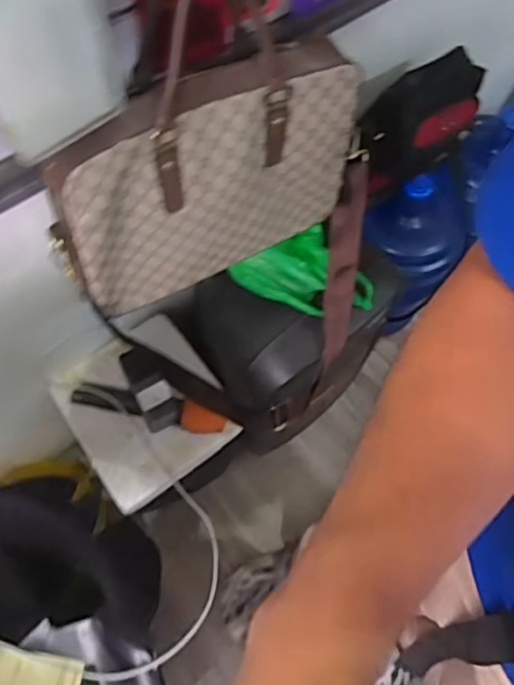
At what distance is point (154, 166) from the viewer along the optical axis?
20.94 inches

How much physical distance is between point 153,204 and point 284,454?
0.83m

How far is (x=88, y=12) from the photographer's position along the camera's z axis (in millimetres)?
353

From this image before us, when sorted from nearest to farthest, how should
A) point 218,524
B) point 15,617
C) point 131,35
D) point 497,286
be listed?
point 497,286 → point 131,35 → point 15,617 → point 218,524

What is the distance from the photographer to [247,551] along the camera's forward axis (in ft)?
4.03

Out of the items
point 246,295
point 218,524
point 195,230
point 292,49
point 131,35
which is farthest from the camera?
point 218,524

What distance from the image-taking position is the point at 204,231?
64.9 cm

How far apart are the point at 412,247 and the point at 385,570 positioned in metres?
0.90

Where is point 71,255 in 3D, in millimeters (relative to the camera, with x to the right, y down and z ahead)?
(-192, -92, 599)

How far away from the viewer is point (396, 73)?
0.94 meters

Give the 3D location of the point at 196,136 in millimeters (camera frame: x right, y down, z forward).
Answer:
(-58, -197, 536)

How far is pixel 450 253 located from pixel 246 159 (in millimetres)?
669

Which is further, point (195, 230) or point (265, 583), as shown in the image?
point (265, 583)

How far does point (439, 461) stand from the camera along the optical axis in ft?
0.93

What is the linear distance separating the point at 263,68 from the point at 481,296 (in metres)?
0.33

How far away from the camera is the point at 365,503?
10.68 inches

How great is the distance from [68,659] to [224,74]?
71.8 cm

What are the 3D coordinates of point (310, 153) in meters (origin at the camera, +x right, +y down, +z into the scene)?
(0.060, -0.212, 0.637)

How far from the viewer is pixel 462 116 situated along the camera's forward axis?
90.9 centimetres

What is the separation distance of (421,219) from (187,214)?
0.62 metres

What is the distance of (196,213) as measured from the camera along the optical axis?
24.11 inches

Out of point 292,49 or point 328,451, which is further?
point 328,451

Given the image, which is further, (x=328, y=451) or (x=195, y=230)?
(x=328, y=451)
